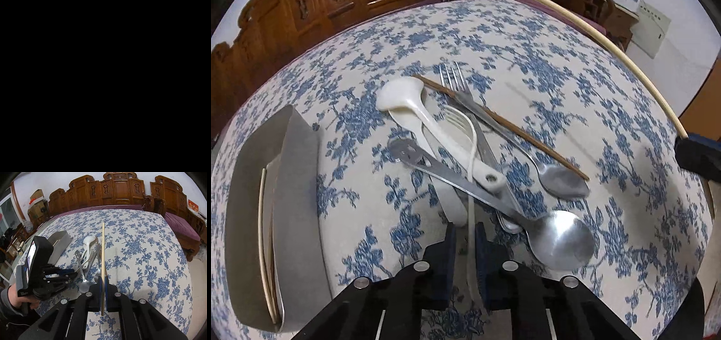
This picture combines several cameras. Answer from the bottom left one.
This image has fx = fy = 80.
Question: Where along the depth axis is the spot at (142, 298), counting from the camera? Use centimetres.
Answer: 16.6

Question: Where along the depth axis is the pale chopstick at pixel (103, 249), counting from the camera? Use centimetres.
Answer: 14.7

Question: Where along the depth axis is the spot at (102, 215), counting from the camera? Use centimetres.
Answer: 51.3

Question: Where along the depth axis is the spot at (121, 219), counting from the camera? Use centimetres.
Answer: 42.3

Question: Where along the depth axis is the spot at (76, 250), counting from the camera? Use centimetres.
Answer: 31.5

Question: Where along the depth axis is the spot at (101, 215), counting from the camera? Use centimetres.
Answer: 51.2

